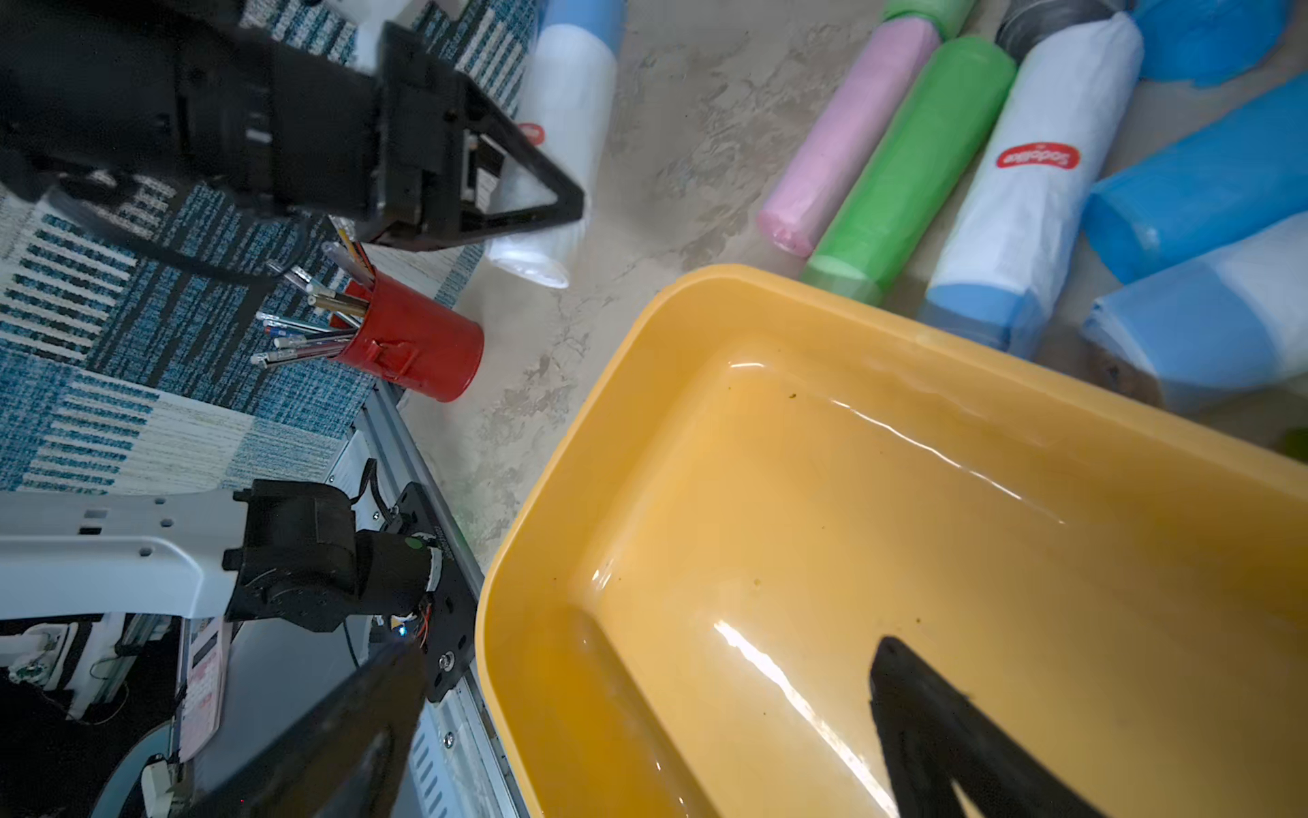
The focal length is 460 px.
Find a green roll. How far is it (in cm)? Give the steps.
Location: (947, 117)
Endpoints: (876, 149), (949, 193)
Size in pixels = sqrt((949 - 876)**2 + (193 - 149)**2) = 85 px
True size ~ 4.3 cm
Distance from the camera = focal length * true size / size in pixels = 460 * 4.3 / 85 = 23.3 cm
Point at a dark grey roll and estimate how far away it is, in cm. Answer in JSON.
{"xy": [1015, 41], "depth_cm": 23.1}
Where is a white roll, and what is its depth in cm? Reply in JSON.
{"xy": [569, 86], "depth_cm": 24.1}
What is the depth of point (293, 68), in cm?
16.9
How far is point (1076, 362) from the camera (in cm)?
19.9
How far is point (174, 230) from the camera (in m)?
0.462
